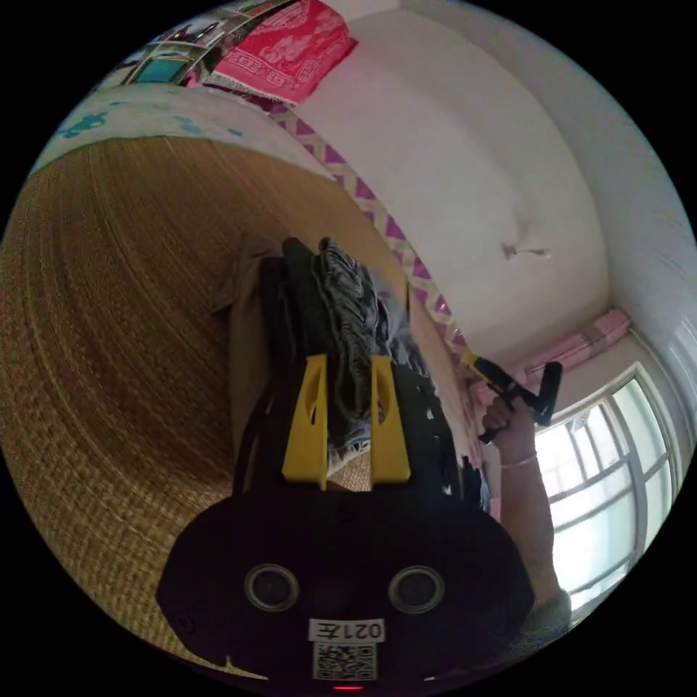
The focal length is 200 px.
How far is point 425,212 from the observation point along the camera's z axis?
1427 mm

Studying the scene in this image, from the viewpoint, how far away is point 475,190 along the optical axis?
117.4 cm

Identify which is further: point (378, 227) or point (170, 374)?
point (378, 227)

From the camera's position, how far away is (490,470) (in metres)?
1.51

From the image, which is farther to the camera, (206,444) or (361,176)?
(361,176)

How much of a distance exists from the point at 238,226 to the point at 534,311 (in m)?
2.50

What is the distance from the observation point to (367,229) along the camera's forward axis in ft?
4.29

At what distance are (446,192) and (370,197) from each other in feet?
2.10

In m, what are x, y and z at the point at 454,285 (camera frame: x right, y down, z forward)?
(0.974, -0.664, 1.754)

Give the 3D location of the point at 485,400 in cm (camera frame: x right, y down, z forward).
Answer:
(149.1, 50.3, 199.9)

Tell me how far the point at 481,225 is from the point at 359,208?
106.7cm

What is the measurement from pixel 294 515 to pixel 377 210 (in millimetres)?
1963

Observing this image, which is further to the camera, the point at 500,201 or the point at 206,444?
the point at 500,201

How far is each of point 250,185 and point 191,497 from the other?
2.482 feet

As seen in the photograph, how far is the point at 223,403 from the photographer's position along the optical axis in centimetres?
22.8

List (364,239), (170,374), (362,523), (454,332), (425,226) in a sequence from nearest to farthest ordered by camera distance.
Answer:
(362,523) → (170,374) → (364,239) → (425,226) → (454,332)

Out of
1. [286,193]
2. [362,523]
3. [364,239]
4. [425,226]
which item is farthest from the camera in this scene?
[425,226]

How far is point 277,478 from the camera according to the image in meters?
0.06

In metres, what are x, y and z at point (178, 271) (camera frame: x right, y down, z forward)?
(-0.265, -0.128, 0.229)

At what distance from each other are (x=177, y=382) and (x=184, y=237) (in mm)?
260

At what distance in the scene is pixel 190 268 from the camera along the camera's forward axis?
9.76 inches

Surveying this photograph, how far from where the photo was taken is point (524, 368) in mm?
1785

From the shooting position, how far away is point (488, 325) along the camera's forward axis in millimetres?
1885
